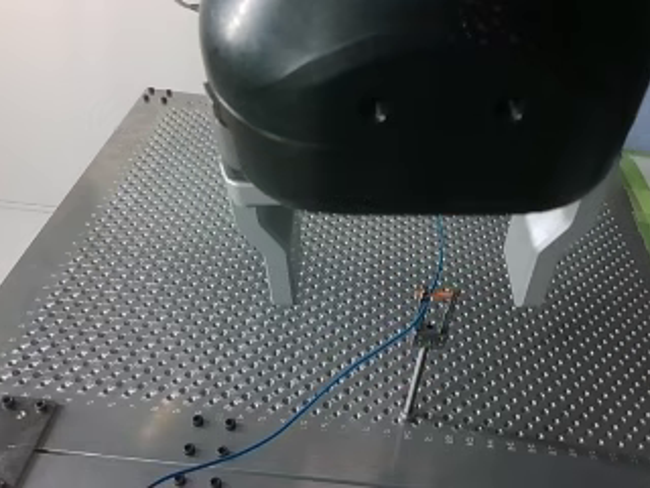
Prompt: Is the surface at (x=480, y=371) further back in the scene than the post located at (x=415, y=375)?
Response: yes

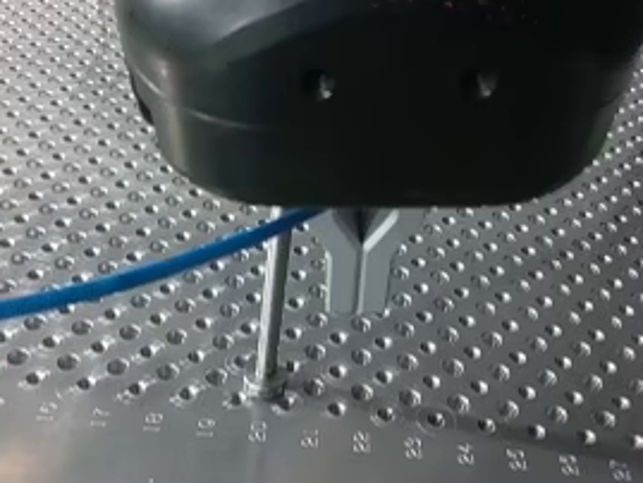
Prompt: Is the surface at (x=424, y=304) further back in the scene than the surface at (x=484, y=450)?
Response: yes

